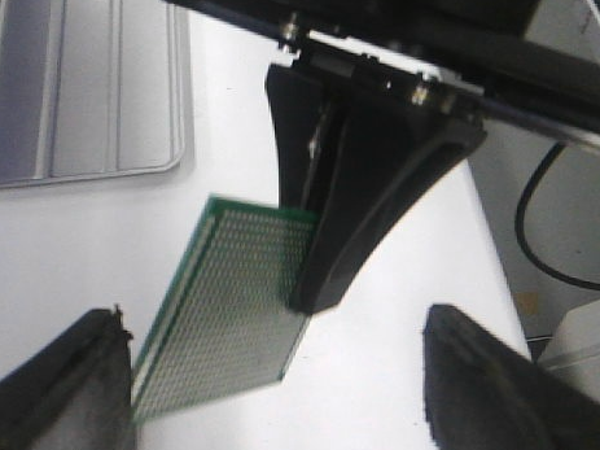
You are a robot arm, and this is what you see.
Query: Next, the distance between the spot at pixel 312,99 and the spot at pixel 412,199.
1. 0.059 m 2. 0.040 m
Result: 2
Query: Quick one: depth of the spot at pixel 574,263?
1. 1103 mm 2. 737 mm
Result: 1
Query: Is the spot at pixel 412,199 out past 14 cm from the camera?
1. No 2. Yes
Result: 2
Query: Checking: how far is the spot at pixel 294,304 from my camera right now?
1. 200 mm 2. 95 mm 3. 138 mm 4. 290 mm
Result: 1
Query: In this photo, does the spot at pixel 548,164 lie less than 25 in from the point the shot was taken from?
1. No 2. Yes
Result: 2
